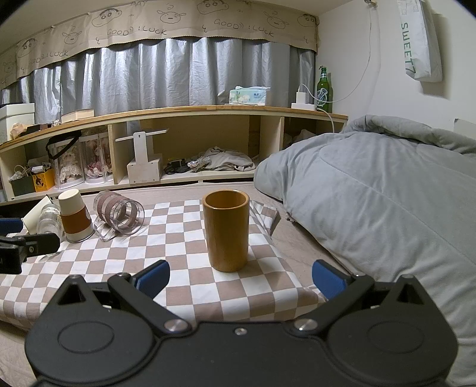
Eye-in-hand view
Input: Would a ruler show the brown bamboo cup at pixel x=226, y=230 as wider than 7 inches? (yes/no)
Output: No.
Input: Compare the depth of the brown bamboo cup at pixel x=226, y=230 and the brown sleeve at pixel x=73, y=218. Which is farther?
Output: Measured from the camera, the farther of the brown bamboo cup at pixel x=226, y=230 and the brown sleeve at pixel x=73, y=218 is the brown sleeve.
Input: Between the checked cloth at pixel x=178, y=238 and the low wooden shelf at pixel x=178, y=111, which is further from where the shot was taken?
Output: Of the low wooden shelf at pixel x=178, y=111 and the checked cloth at pixel x=178, y=238, the one with the larger depth is the low wooden shelf.
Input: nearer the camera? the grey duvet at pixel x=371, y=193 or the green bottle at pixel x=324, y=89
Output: Weighing the grey duvet at pixel x=371, y=193 against the green bottle at pixel x=324, y=89 for camera distance, the nearer is the grey duvet.
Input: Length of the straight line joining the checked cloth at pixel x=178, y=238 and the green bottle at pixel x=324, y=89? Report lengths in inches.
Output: Measured in 3D, the distance from the checked cloth at pixel x=178, y=238 to the green bottle at pixel x=324, y=89 is 39.9 inches.
